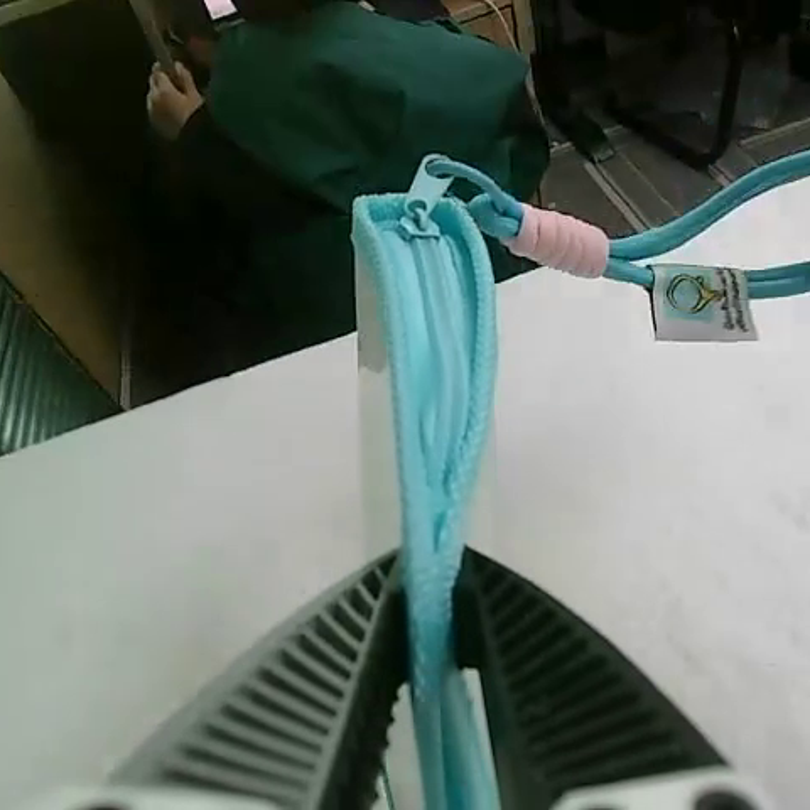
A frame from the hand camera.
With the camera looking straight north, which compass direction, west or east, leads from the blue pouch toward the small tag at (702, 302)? east
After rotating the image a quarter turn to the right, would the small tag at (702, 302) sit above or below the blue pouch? below
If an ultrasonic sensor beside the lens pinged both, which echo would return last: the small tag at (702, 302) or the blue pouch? the small tag
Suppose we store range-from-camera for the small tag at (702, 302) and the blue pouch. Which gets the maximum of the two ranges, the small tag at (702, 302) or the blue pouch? the small tag
